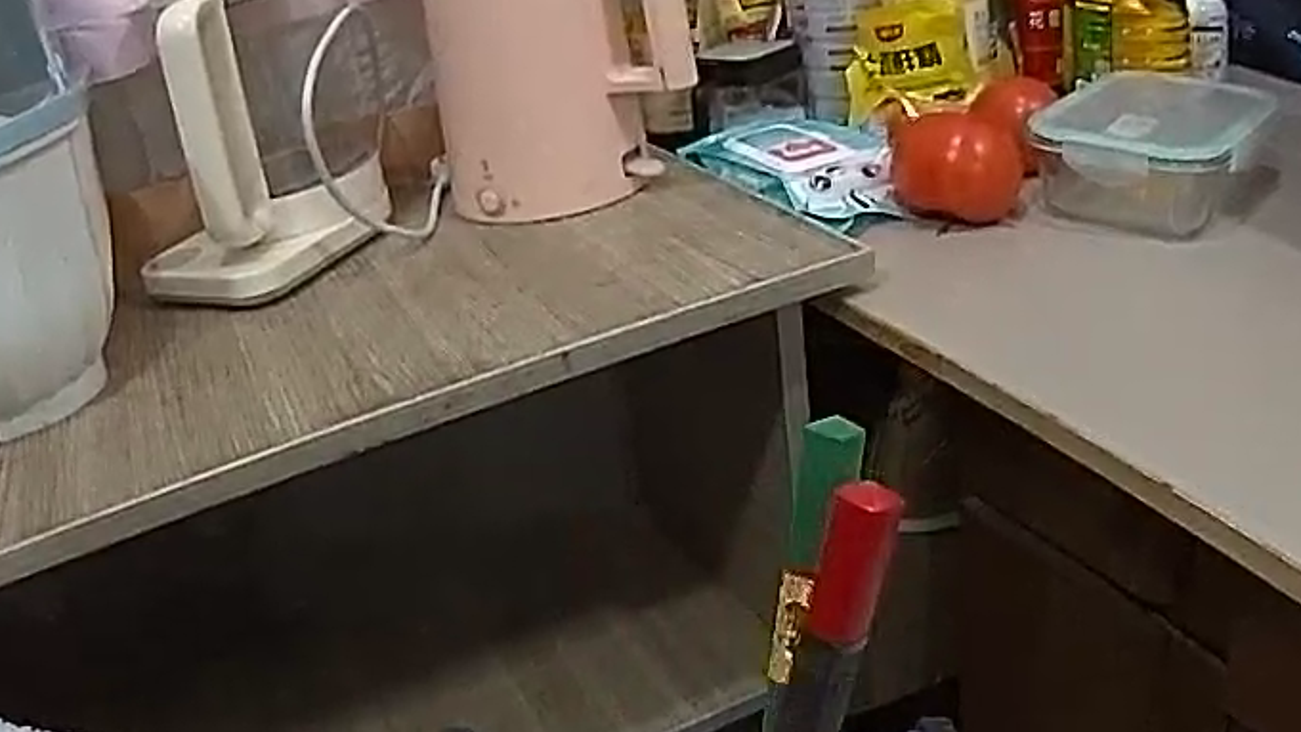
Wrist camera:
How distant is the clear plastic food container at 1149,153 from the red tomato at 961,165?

13.0 cm

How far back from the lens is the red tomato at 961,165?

77.1 cm

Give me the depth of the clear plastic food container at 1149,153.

70.2 cm

